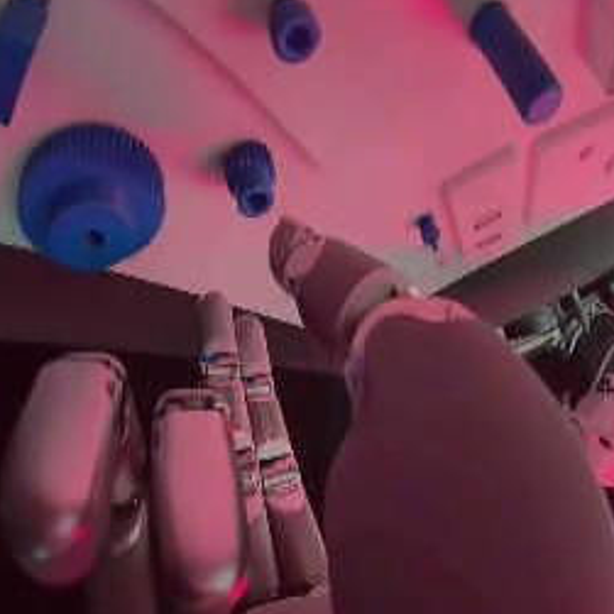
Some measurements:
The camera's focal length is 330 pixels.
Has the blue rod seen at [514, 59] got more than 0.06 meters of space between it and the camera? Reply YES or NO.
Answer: YES.
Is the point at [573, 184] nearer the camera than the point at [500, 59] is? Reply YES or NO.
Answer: NO.
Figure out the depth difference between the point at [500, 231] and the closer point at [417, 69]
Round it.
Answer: Around 0.14 meters deeper.
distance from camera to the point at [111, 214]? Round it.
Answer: The depth is 0.12 meters.
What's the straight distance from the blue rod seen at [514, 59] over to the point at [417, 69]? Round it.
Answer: Roughly 0.04 meters.
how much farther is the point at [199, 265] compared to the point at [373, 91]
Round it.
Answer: Around 0.07 meters deeper.
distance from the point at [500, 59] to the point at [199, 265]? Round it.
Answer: Somewhere around 0.17 meters.
